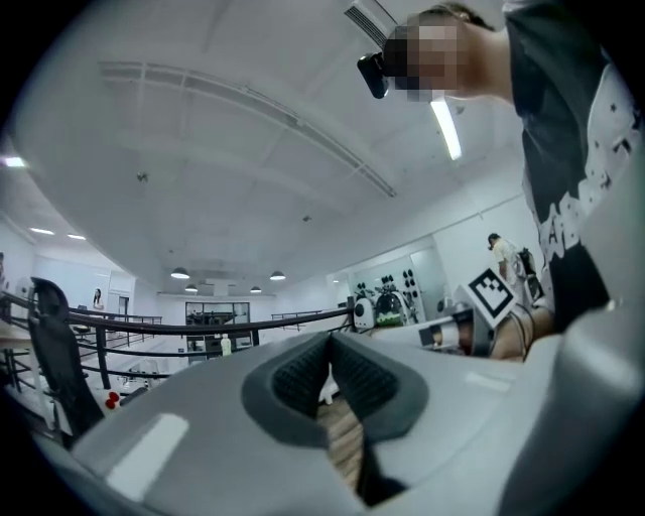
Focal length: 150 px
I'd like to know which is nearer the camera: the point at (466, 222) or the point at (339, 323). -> point at (466, 222)
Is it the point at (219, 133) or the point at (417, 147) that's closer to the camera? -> point at (219, 133)
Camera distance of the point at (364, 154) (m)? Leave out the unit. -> 2.42
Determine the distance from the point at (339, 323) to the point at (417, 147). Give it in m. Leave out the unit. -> 4.66
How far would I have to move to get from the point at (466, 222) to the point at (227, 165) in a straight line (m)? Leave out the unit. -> 4.87
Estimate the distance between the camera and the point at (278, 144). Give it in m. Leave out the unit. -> 2.22
